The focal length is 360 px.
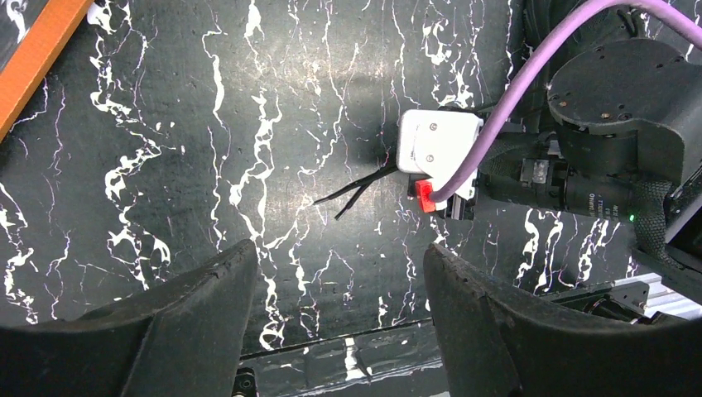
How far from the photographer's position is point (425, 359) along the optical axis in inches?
18.80

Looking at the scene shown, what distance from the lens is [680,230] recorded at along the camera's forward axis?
208mm

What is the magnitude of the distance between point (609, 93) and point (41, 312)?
0.473m

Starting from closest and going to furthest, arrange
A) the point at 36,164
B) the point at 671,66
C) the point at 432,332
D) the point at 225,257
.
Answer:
the point at 225,257 < the point at 671,66 < the point at 36,164 < the point at 432,332

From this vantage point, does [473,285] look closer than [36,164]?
Yes

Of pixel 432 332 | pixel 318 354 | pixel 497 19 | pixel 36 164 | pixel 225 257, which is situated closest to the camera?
pixel 225 257

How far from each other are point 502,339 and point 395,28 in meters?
0.350

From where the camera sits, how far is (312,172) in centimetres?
37.1

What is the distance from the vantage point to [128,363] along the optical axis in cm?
6.0

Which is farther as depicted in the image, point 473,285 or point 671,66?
point 671,66

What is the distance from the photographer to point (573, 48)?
0.340 m

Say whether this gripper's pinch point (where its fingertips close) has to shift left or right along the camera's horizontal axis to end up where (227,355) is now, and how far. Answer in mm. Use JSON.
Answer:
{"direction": "left", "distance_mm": 34}

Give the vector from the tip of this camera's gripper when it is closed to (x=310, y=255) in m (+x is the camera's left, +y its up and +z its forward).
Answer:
(0.036, -0.041, 0.243)

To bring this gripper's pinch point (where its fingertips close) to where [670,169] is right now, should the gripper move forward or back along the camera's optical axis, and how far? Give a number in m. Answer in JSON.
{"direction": "forward", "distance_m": 0.030}

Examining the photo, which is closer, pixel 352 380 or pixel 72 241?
pixel 72 241

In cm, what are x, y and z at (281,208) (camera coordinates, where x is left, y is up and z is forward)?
(6.6, -0.6, 37.1)

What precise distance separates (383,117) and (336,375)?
0.315 metres

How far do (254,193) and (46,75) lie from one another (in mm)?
194

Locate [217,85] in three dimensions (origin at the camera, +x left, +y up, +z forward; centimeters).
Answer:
(11.7, 10.7, 32.7)

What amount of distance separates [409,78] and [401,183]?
4.43 inches

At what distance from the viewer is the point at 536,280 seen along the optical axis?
49.9 centimetres

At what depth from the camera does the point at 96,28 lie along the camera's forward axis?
0.954 feet

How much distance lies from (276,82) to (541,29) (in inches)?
11.20

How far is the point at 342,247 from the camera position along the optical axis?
15.81 inches

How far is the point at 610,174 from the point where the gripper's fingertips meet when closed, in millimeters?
171

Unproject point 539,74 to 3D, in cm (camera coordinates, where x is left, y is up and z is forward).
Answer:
(-20.4, 13.3, 37.2)

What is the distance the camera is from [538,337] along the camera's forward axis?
6.1 centimetres
